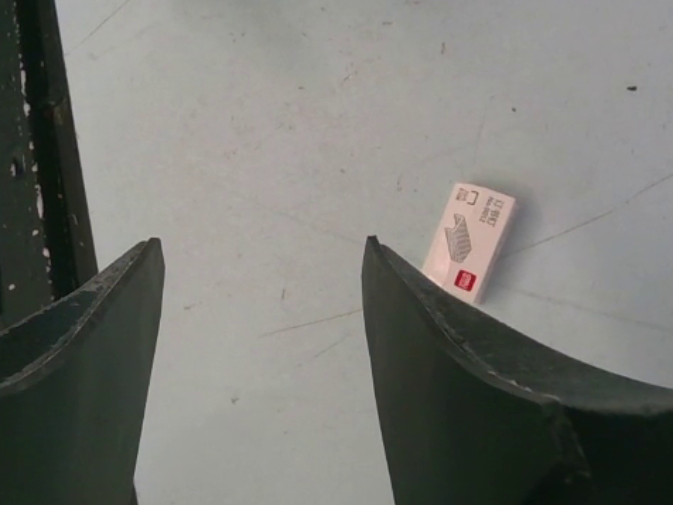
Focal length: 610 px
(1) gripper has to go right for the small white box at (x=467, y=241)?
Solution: Yes
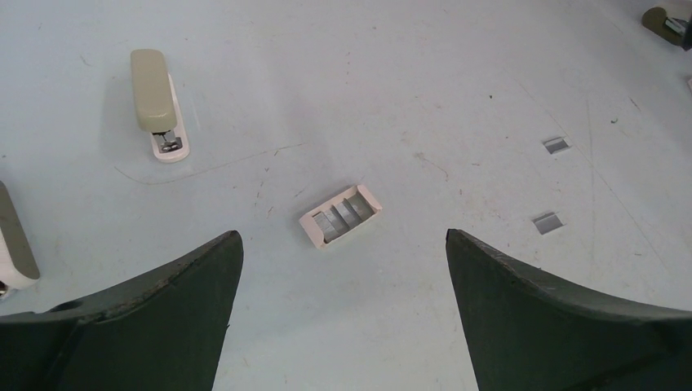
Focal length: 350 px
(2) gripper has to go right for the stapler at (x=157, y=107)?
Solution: No
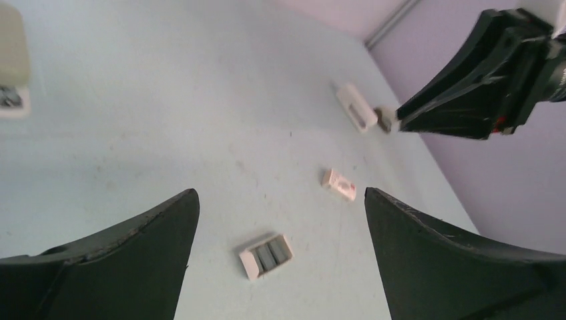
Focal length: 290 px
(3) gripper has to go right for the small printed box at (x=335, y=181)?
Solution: Yes
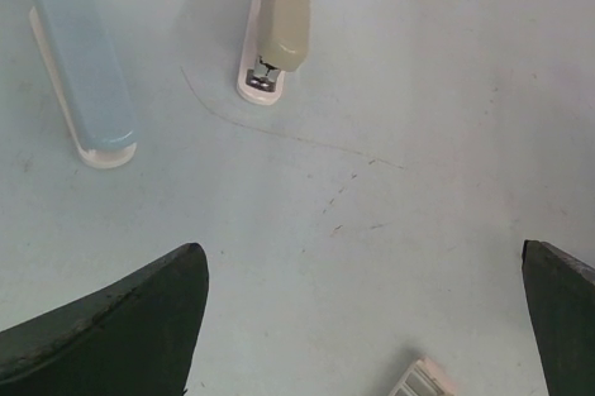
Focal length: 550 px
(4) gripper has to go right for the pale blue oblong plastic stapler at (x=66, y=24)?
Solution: No
